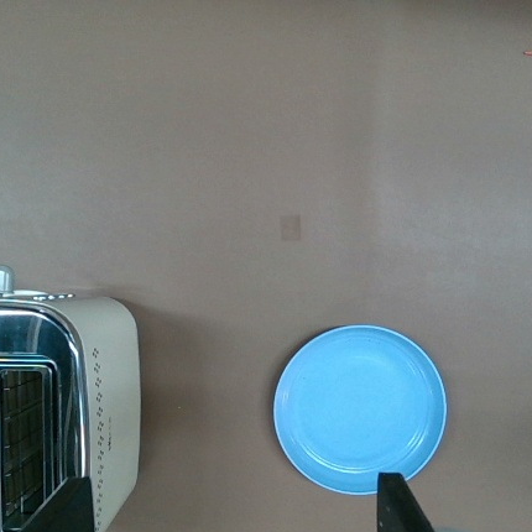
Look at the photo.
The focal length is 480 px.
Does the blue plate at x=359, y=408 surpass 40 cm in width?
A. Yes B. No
B

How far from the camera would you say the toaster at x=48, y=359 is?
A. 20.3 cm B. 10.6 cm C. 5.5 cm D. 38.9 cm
D

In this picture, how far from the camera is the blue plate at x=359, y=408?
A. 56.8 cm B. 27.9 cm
A

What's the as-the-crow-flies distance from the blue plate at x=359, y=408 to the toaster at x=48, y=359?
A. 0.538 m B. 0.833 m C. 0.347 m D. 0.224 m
C

